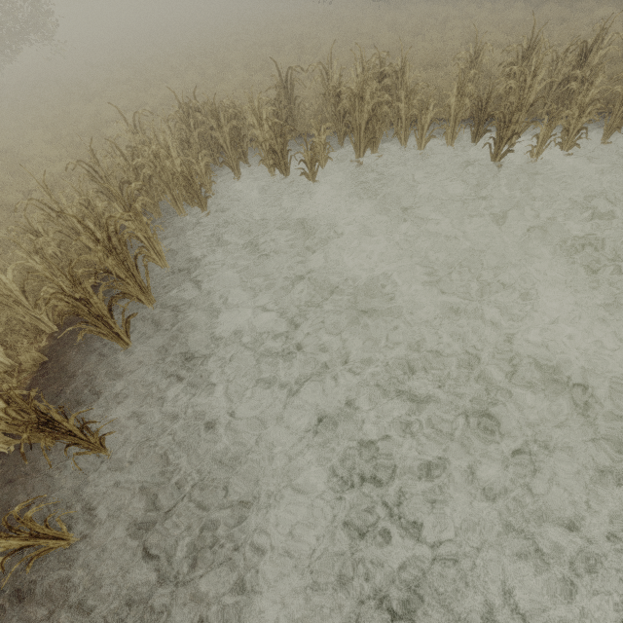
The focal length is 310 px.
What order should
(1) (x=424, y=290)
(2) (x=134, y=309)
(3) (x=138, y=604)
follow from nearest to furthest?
(3) (x=138, y=604) < (1) (x=424, y=290) < (2) (x=134, y=309)

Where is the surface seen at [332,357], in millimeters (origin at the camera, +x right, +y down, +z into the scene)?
(314, 693, 4672)

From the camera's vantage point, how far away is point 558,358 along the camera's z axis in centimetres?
426

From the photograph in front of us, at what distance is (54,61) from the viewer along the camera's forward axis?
28.4 m

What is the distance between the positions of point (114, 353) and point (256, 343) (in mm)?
2390

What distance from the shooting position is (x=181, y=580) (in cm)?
316

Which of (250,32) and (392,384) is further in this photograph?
(250,32)

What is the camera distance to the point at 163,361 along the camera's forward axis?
4.93 metres

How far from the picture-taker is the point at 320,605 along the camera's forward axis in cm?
293

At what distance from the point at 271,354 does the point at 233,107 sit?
7100 mm

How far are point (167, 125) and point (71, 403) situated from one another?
23.5 ft

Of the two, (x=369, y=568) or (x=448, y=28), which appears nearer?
(x=369, y=568)

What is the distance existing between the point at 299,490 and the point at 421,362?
92.1 inches

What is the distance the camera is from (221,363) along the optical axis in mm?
4797

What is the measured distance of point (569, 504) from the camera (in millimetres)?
3225

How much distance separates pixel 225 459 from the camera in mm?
3871

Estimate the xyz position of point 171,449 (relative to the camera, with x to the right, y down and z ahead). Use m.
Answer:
(-1.81, 1.78, 4.03)

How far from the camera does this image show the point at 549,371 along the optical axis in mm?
4168

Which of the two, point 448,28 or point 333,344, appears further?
point 448,28

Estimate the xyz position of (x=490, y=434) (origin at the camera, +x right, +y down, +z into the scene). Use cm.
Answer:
(215, 148, 375)

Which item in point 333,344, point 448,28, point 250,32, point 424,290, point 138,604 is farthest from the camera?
point 250,32

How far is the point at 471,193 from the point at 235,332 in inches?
230
